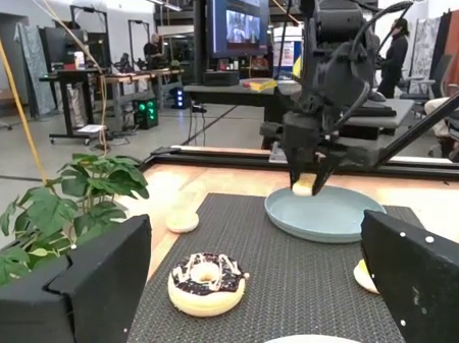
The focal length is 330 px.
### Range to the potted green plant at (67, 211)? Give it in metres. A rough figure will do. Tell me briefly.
About 0.36 metres.

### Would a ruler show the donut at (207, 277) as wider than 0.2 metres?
No

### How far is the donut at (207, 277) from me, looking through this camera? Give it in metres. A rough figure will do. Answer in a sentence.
That's 0.35 metres.

